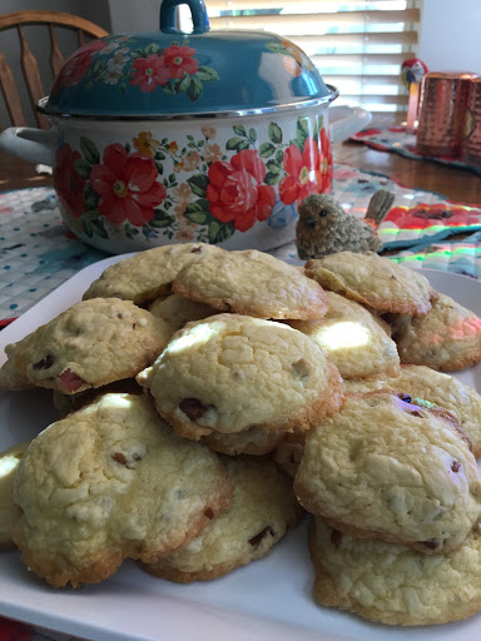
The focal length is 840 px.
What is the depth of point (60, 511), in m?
0.363
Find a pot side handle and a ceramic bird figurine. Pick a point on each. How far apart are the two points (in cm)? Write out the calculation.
Pot side handle: at (347, 122), depth ≈ 64.1 cm
Ceramic bird figurine: at (338, 225), depth ≈ 53.6 cm
Difference in the image plane ≈ 9.3 cm
Depth difference = 64.1 - 53.6 = 10.5 cm
Distance = sqrt(difference in the image plane^2 + depth difference^2) = sqrt(9.3^2 + 10.5^2) = 14.0 cm
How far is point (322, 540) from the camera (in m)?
0.372
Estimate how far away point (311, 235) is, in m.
0.545
